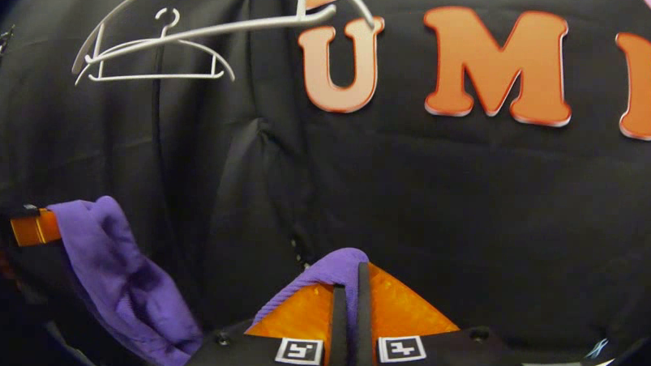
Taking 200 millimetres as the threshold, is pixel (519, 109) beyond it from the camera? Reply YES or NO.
YES.

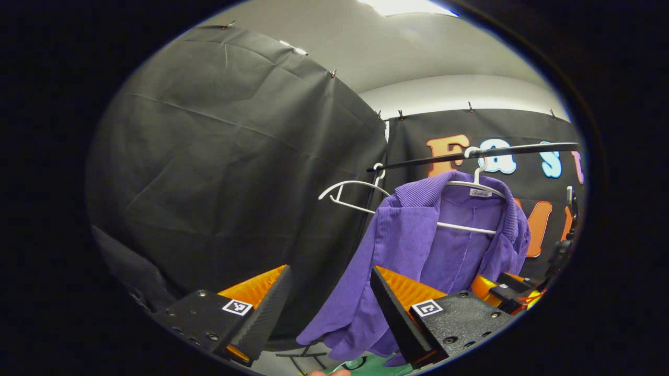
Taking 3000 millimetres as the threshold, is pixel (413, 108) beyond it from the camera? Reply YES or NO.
NO.

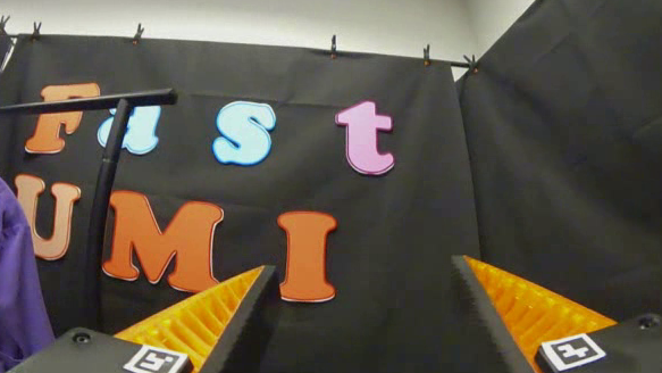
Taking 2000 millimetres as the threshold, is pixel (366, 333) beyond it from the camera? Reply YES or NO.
NO.

